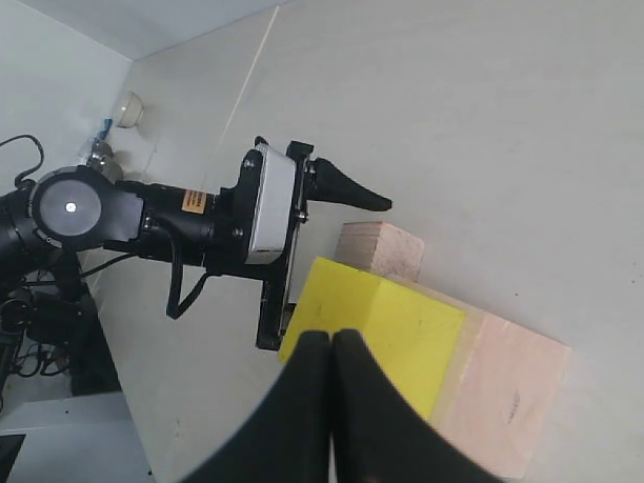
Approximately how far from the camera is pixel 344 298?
252mm

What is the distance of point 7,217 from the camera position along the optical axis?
1.255 ft

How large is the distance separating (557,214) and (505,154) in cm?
7.0

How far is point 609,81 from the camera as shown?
337 mm

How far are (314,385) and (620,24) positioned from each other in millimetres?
364

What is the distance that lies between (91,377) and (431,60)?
1.242 metres

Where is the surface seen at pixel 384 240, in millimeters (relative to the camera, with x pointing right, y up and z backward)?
(48, 1, -394)

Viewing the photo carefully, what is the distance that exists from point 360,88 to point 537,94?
0.243 m

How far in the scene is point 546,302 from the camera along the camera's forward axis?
1.054 ft

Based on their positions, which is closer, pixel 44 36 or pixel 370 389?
pixel 370 389

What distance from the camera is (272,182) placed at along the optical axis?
0.345 metres

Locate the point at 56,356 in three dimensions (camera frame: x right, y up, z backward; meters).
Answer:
(-0.646, -0.278, -1.287)

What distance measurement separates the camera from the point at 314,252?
0.550m

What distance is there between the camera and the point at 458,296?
1.237ft

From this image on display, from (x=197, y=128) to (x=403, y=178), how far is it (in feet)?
2.168

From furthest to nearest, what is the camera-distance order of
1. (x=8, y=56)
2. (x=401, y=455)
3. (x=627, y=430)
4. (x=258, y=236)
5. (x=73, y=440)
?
(x=8, y=56) → (x=73, y=440) → (x=258, y=236) → (x=627, y=430) → (x=401, y=455)

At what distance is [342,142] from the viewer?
576 mm

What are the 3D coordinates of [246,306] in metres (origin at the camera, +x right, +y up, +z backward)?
(-0.090, -0.078, -0.627)

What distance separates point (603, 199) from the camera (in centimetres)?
31.4

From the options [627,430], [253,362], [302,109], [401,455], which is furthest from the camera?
[302,109]

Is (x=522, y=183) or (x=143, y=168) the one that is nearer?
(x=522, y=183)

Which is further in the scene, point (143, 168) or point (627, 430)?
point (143, 168)

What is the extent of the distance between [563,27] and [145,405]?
2.314 ft
